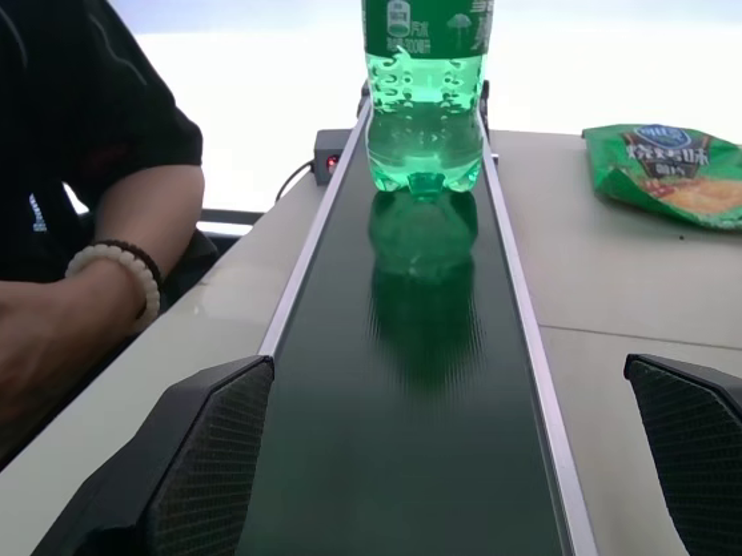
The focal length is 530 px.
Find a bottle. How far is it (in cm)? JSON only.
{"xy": [426, 45], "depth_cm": 22.9}
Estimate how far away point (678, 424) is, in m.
0.085
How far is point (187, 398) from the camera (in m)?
0.075
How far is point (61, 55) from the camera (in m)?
0.444
